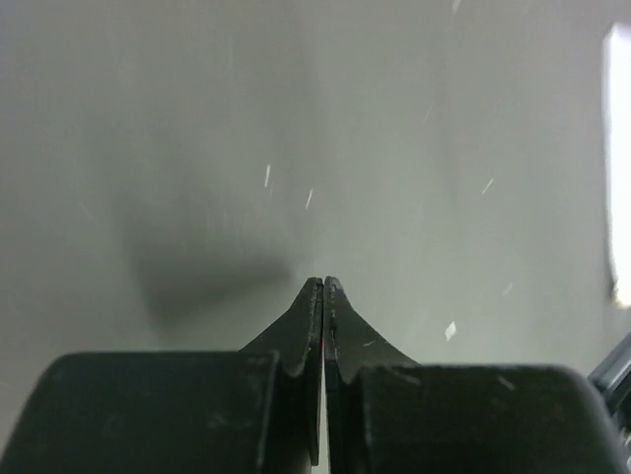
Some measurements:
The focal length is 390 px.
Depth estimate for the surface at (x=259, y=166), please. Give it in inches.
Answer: 6
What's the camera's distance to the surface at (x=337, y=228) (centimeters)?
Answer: 17
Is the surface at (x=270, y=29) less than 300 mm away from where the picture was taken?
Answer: Yes.
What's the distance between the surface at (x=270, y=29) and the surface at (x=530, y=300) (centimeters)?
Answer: 24
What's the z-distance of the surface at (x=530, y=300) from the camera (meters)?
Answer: 0.27
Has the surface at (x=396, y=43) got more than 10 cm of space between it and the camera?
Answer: Yes.
